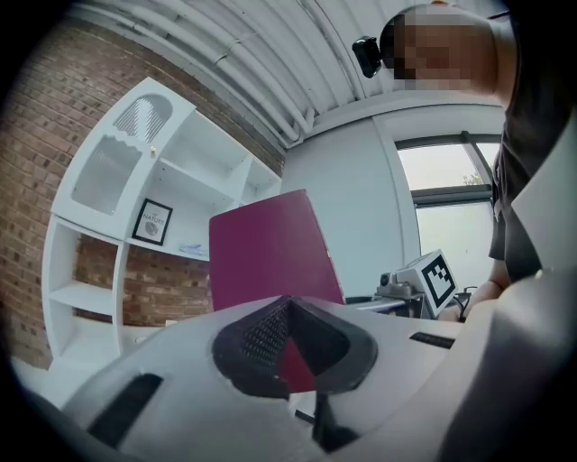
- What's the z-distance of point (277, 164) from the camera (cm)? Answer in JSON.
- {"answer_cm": 143.8}
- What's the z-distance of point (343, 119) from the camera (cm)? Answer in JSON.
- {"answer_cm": 109.6}
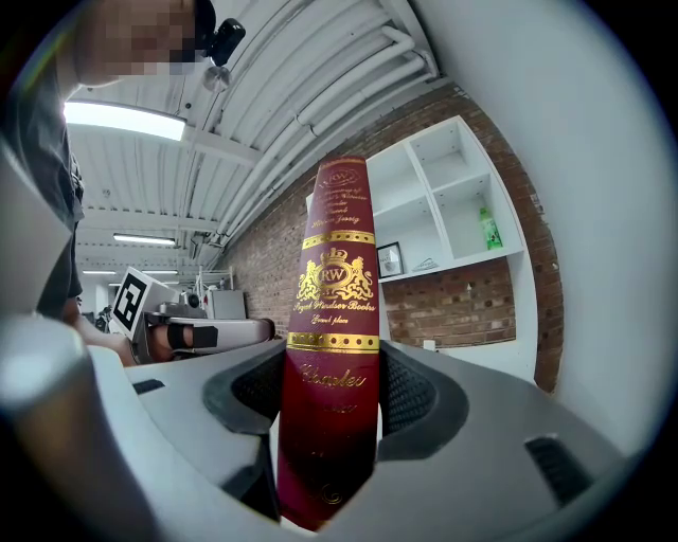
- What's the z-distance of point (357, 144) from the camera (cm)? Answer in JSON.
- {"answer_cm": 115.9}
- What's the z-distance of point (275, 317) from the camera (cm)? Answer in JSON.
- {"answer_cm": 187.6}
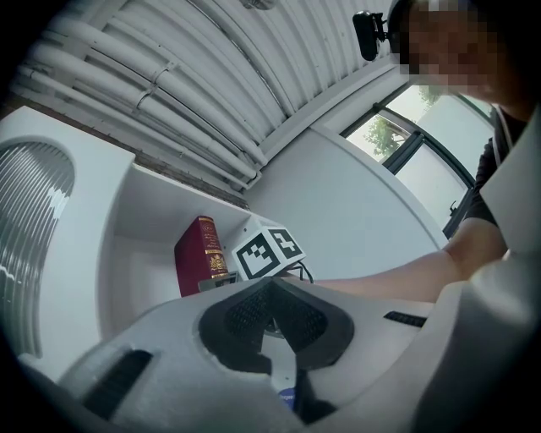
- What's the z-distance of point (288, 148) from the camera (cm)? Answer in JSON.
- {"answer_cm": 127.2}
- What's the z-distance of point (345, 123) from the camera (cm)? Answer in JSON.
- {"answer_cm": 118.4}
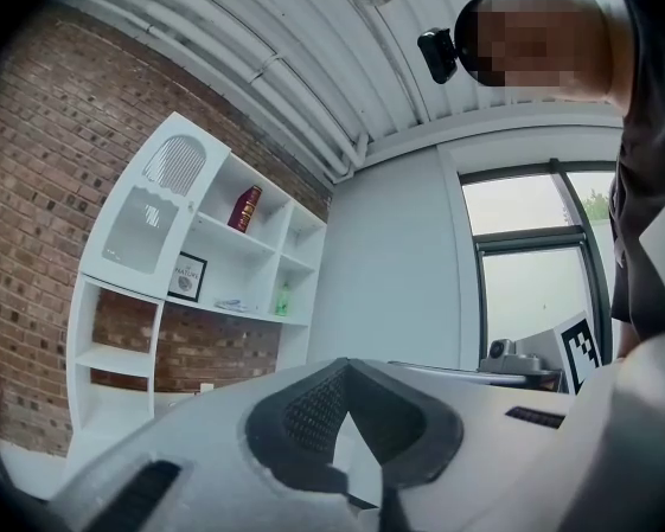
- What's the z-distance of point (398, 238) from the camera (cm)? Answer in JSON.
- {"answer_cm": 116.0}
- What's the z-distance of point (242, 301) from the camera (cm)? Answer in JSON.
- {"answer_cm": 89.8}
